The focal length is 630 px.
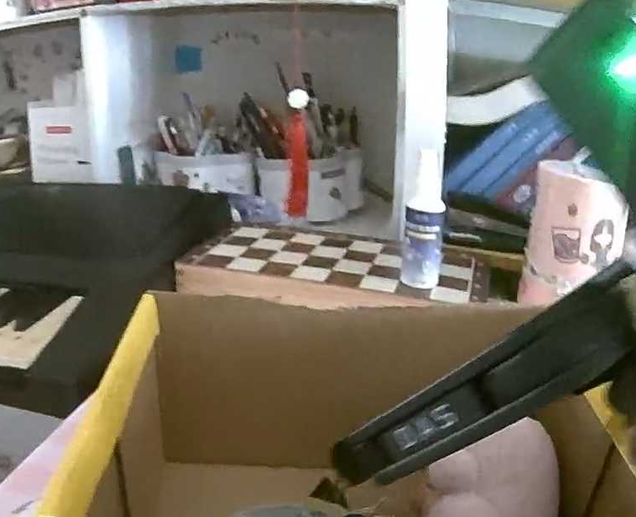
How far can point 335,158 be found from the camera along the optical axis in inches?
32.06

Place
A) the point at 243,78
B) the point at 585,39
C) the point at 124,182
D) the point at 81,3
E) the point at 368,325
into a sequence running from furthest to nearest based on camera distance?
the point at 243,78 → the point at 124,182 → the point at 81,3 → the point at 368,325 → the point at 585,39

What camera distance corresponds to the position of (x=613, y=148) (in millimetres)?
118

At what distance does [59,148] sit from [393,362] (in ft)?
2.17

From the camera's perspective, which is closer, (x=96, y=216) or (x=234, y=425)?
(x=234, y=425)

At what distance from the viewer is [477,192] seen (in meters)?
0.70

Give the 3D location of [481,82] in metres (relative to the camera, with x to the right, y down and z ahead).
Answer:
(0.229, -0.247, 0.832)

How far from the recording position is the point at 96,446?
0.22 m

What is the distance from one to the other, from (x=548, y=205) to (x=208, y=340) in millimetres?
324

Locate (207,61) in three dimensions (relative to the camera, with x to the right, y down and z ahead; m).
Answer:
(-0.161, -0.313, 0.945)

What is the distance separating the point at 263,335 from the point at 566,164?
0.35 m

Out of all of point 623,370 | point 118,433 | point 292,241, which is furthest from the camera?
point 292,241

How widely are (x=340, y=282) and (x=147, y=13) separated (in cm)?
52.6

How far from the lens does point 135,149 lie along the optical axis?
2.769 feet

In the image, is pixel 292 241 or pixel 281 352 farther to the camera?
pixel 292 241

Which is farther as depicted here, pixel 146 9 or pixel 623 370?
pixel 146 9

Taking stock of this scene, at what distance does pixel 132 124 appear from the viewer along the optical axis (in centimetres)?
84.7

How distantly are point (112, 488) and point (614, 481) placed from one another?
0.738 ft

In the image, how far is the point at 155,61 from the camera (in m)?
0.91

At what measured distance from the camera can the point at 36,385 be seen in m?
0.45

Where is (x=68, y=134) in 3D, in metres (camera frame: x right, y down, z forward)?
(-0.335, -0.182, 0.815)

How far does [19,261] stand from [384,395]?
44.0cm

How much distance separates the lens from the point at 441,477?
0.29 metres
